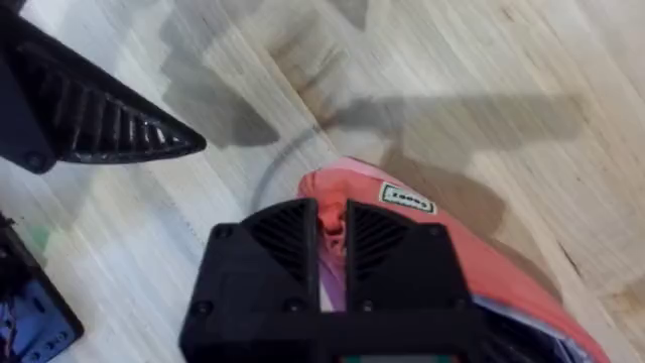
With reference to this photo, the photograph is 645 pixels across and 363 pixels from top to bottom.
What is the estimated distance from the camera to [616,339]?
0.853 ft

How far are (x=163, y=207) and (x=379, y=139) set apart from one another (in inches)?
7.33

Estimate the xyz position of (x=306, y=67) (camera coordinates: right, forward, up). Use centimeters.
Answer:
(-1.5, 27.2, 8.1)

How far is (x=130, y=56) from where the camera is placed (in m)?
0.295

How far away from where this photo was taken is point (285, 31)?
10.68 inches

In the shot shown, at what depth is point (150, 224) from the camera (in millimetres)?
312

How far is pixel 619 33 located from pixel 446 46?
0.106 m

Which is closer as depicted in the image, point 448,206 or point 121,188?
point 448,206

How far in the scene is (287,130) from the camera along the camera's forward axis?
28.1cm

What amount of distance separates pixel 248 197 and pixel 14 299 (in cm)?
24.5

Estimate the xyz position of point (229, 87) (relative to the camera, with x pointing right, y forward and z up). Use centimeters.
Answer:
(-7.5, 28.4, 6.9)

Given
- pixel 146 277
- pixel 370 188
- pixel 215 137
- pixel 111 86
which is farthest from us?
pixel 146 277

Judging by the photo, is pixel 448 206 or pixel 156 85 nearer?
pixel 448 206

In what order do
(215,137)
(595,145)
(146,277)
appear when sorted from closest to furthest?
(595,145)
(215,137)
(146,277)

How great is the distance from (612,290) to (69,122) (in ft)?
1.108

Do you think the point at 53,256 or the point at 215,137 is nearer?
the point at 215,137

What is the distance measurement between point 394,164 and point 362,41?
0.299ft

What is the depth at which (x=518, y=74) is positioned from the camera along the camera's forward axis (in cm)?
24.8

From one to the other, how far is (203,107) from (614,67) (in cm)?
28.9

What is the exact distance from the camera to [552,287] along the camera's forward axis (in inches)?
10.34

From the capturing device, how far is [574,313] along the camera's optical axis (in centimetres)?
26.2

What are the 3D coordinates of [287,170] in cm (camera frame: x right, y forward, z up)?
(-3.0, 28.5, 0.4)

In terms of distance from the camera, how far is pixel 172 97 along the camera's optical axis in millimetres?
293
